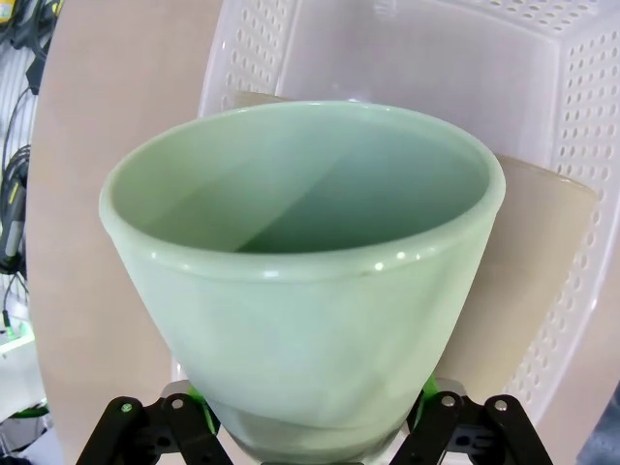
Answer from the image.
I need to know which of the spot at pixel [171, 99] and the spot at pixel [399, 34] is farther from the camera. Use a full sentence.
Between the spot at pixel [399, 34] and the spot at pixel [171, 99], the one that lies farther from the camera is the spot at pixel [171, 99].
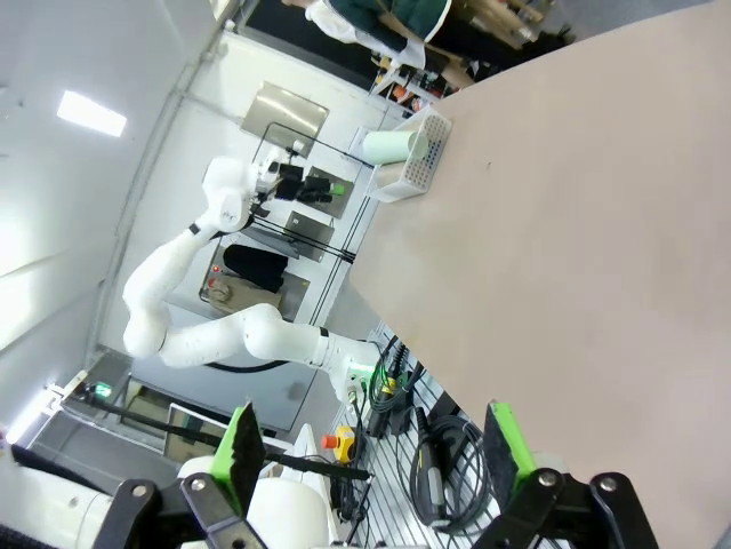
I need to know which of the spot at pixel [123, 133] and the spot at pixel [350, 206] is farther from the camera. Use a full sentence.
Between the spot at pixel [350, 206] and the spot at pixel [123, 133], the one that lies farther from the camera is the spot at pixel [350, 206].
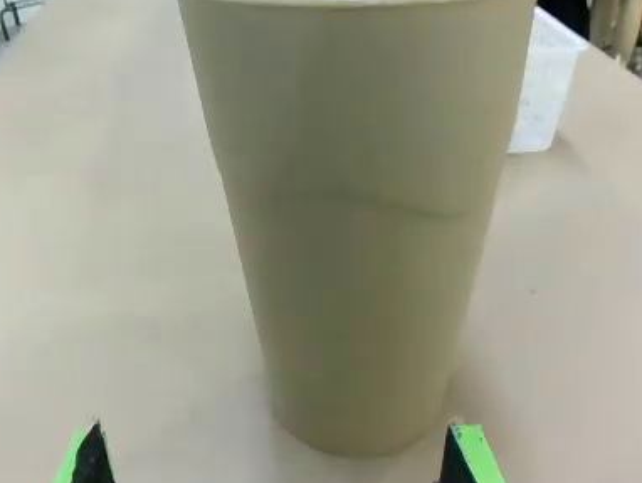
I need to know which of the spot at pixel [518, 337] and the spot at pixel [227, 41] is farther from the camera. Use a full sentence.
Between the spot at pixel [227, 41] and the spot at pixel [518, 337], the one that lies farther from the camera is the spot at pixel [518, 337].
